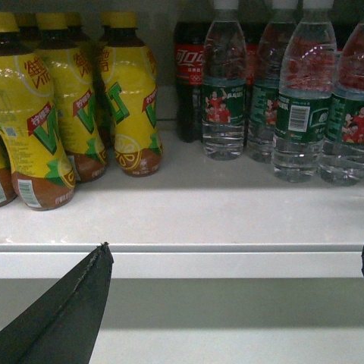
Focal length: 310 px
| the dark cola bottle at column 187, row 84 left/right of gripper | left |
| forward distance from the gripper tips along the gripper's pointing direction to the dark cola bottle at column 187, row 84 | 42.4 cm |
